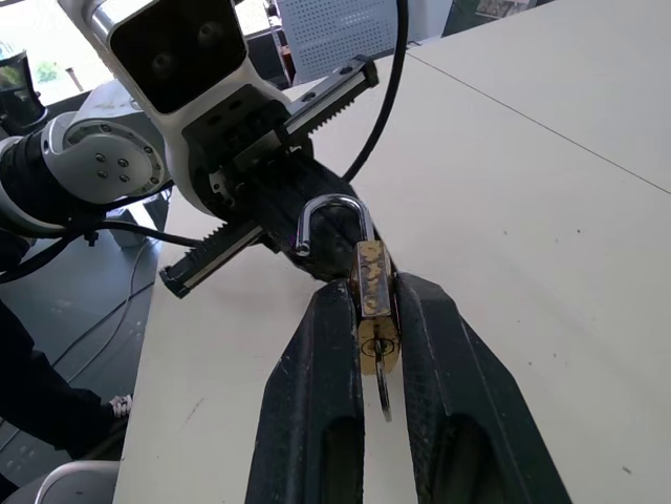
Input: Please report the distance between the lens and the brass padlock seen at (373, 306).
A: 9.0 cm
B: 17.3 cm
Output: A: 9.0 cm
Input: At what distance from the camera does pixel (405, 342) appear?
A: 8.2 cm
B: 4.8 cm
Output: A: 8.2 cm
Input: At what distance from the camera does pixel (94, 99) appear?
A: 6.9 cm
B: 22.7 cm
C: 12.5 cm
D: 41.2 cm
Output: B: 22.7 cm
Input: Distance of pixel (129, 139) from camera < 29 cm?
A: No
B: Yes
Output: B: Yes
